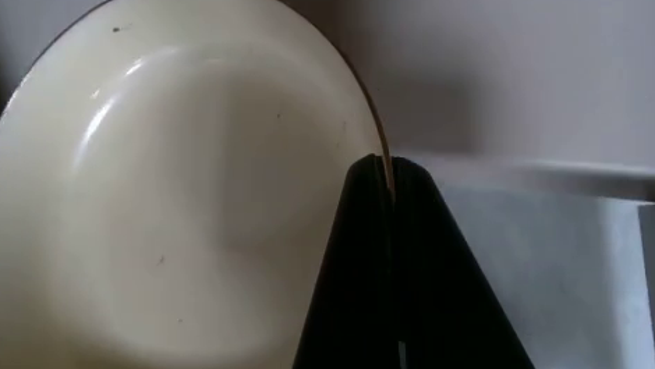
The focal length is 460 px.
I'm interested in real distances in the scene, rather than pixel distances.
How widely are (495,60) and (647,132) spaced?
139mm

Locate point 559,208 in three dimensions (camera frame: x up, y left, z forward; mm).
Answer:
(-30, -295, 560)

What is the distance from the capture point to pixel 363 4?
1.398 feet

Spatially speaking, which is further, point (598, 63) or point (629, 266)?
point (629, 266)

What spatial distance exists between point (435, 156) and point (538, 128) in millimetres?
93

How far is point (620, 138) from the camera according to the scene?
369mm

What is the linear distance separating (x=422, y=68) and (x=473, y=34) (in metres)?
0.053

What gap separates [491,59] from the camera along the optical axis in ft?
1.309

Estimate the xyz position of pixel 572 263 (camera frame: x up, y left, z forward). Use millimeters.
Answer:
(-99, -306, 551)

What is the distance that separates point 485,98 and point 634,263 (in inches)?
12.45

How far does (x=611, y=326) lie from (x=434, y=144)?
1.129ft

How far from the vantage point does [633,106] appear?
36.4cm

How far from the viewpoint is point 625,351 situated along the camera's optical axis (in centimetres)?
52.9

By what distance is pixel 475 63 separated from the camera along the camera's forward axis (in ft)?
1.324

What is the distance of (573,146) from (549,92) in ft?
0.169

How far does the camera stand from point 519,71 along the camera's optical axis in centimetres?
39.3

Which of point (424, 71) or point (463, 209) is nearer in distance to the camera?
point (424, 71)

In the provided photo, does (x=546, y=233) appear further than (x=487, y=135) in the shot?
Yes

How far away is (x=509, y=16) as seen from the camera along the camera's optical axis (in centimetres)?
39.0

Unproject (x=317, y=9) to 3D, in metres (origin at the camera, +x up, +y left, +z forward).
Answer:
(0.168, 0.009, 0.437)

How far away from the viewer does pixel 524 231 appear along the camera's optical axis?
1.867ft
